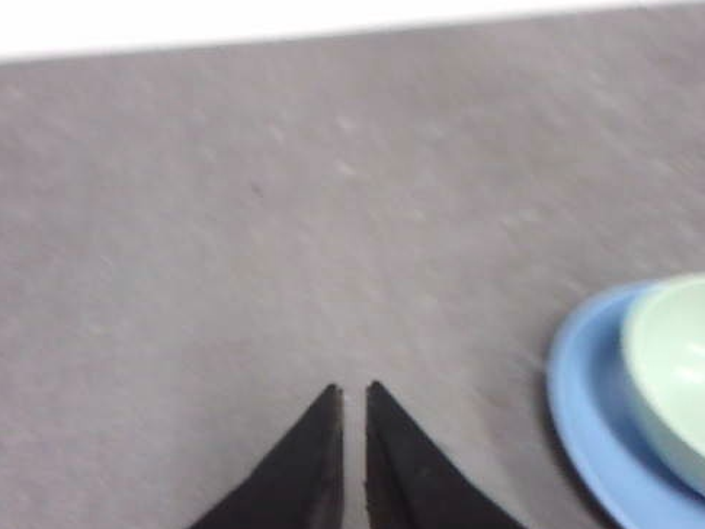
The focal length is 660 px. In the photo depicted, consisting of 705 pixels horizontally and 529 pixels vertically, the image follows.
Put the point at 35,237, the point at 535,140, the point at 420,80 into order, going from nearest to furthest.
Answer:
the point at 35,237 < the point at 535,140 < the point at 420,80

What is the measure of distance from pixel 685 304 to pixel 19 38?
2.145ft

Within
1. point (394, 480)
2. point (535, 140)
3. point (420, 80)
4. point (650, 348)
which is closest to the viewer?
point (394, 480)

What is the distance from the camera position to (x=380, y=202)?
0.52 meters

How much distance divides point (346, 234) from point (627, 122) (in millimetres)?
304

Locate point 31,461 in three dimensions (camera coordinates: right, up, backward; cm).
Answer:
(-16.7, -10.2, -34.9)

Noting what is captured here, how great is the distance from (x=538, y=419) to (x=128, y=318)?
25.7 centimetres

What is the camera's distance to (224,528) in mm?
77

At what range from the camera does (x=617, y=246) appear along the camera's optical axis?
47.8 centimetres

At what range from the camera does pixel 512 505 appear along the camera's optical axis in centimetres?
33.1

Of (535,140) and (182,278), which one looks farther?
(535,140)

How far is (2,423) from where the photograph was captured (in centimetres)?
36.6

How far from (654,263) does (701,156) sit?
0.16 m

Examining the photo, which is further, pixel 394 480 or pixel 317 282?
pixel 317 282

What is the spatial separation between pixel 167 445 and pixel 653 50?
0.65 metres

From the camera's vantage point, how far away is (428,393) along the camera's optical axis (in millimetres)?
381

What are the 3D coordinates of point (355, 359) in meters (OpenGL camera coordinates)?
(0.002, -0.057, -0.399)

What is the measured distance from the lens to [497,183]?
536 millimetres

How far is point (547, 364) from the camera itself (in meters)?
0.40

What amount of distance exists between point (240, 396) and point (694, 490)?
0.24 m

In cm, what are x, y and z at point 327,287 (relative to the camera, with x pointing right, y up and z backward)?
(-1.7, -1.5, -44.5)

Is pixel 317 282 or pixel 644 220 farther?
pixel 644 220

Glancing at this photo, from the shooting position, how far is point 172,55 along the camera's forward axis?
2.312ft
